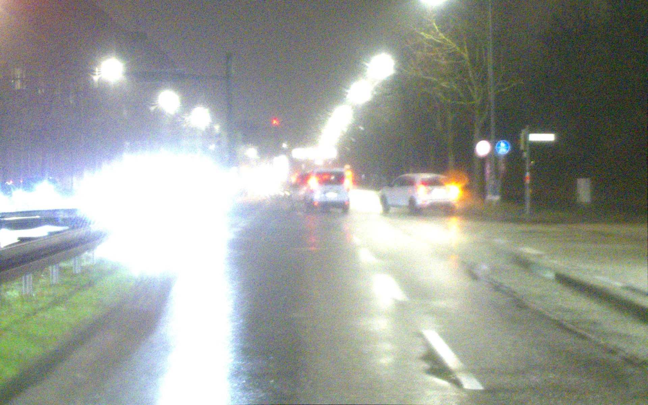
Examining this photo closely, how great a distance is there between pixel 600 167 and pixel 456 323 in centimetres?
5393

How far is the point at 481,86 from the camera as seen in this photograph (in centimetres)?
5782

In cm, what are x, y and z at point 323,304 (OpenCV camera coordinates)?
(2, 127, 1395)

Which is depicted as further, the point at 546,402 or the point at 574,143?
the point at 574,143

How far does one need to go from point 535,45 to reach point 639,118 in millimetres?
18189

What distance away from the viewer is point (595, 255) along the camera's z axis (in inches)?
848

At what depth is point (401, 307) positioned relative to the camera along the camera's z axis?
44.7 feet

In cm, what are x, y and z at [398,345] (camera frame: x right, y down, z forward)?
(72, 136, 1082)

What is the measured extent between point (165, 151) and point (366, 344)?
31907 mm

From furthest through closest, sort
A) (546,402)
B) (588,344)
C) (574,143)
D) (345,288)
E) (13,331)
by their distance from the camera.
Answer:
(574,143) → (345,288) → (588,344) → (13,331) → (546,402)

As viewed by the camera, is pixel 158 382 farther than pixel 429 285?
No

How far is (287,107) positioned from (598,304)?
2928cm

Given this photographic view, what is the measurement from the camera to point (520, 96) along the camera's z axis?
172 feet

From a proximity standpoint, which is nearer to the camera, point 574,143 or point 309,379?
point 309,379

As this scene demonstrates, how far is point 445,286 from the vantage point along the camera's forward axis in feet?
53.5

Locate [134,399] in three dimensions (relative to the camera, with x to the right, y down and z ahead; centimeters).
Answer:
(-131, 140, 808)

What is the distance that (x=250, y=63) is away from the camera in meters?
42.0

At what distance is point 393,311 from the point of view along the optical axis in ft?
43.2

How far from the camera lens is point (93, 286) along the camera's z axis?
13568 millimetres

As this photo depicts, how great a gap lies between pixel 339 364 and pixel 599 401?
2.39m

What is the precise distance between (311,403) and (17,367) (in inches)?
84.6

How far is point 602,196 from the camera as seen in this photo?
58.5 meters

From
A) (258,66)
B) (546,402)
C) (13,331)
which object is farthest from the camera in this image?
(258,66)
